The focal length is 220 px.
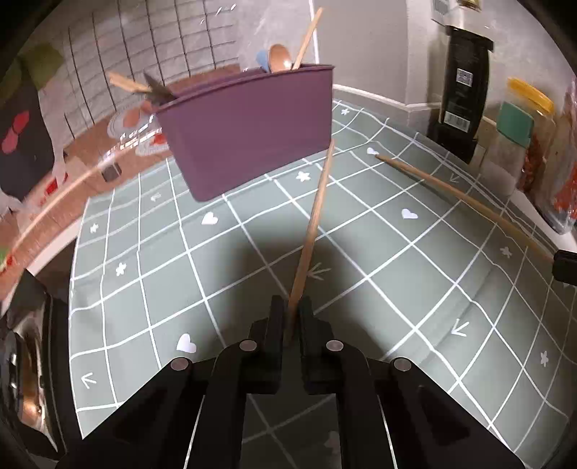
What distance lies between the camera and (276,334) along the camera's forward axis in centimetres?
8.6

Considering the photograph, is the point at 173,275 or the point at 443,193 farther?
the point at 443,193

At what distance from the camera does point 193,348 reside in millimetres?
119

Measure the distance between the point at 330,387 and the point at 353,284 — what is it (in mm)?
81

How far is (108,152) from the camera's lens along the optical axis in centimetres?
23.0

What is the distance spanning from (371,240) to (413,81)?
24.0cm

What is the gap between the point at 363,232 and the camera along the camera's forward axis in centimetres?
16.4

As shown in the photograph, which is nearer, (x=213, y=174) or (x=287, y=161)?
(x=213, y=174)

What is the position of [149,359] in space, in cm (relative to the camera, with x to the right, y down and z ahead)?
(-9.4, 7.7, 11.3)

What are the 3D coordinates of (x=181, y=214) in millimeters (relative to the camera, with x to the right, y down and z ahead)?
(-107, -29, 201)

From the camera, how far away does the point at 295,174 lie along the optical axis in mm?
218

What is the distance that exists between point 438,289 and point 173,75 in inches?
15.54

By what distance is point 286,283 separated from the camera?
14.3 centimetres

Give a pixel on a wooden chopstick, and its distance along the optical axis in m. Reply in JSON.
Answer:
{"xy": [313, 223], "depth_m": 0.173}

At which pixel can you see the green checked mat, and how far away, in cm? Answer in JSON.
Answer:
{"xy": [396, 288], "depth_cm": 13.1}

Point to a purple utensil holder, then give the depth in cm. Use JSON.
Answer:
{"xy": [249, 126], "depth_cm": 17.9}

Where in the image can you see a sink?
(21, 360)

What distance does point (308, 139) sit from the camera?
22.7cm

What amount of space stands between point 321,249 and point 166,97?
203 millimetres

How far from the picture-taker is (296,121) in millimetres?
203

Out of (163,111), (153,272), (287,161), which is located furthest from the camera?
(287,161)
